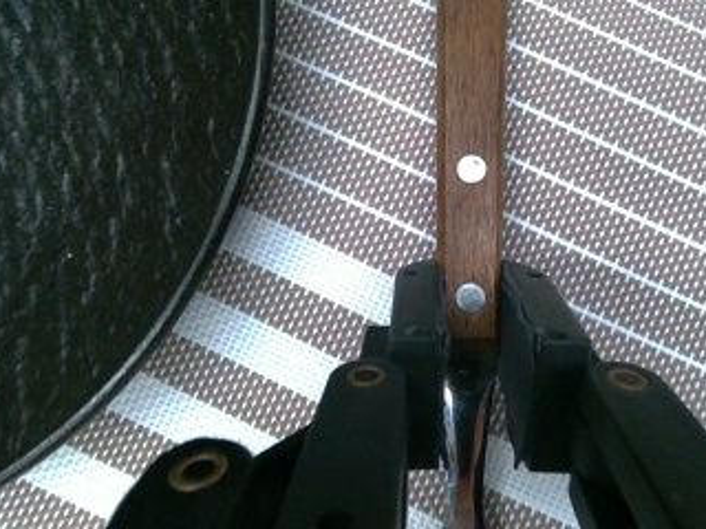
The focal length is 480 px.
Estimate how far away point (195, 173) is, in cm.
9.9
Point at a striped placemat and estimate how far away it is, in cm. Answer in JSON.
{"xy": [669, 199], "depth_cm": 11.5}
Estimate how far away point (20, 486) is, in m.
0.113
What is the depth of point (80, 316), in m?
0.099
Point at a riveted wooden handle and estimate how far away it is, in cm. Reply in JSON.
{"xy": [473, 122], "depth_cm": 8.6}
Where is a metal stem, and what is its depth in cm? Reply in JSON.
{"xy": [462, 439], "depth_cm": 8.8}
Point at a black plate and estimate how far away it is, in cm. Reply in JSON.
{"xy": [76, 221], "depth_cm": 10.3}
